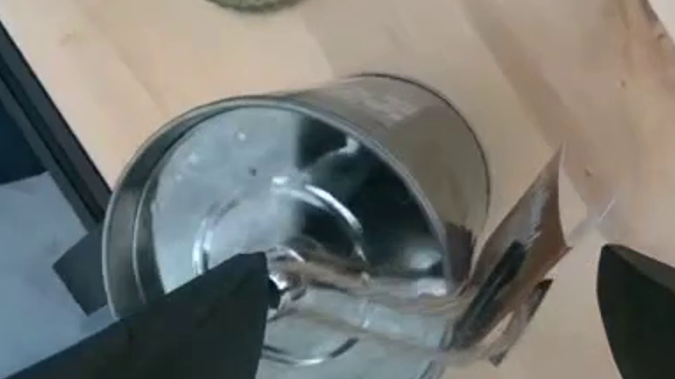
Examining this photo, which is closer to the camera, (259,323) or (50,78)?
(259,323)

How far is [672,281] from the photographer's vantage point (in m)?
0.085

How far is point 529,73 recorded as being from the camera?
0.576ft

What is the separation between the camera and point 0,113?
59.9 cm

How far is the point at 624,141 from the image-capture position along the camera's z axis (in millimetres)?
171

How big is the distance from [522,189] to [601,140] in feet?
0.096

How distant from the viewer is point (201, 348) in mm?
76

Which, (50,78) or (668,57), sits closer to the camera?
(668,57)

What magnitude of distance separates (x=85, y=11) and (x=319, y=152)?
5.67 inches

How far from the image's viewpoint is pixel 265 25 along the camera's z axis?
7.81 inches

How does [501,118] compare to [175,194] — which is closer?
[175,194]

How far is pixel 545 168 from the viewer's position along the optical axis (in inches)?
7.04

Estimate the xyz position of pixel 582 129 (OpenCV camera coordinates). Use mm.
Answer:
(78, -19, 174)

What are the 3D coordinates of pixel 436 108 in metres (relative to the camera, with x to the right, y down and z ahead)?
(0.030, -0.025, 0.171)

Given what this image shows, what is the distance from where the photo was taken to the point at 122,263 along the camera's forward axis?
0.135 m

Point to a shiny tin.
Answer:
[293,267]

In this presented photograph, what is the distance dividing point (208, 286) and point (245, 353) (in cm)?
1.4

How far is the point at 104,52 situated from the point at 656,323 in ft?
0.673
